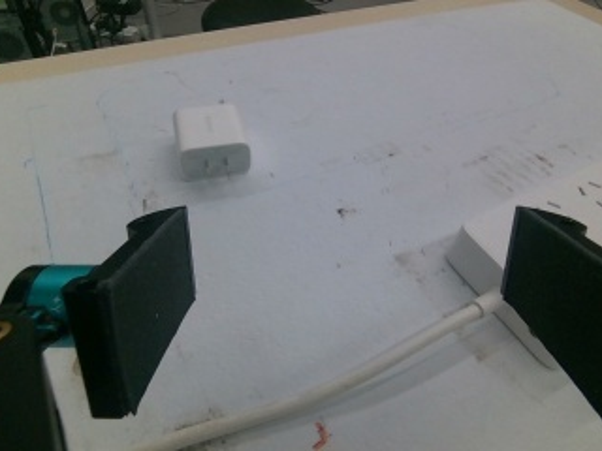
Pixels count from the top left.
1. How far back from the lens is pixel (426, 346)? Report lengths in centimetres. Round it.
20 centimetres.
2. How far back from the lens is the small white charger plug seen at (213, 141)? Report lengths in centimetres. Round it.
27 centimetres.
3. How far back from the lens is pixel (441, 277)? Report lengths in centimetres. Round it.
24 centimetres.
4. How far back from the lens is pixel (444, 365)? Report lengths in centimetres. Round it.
20 centimetres.
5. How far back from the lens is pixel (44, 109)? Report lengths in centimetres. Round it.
33 centimetres.
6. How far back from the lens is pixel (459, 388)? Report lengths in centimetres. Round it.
20 centimetres.
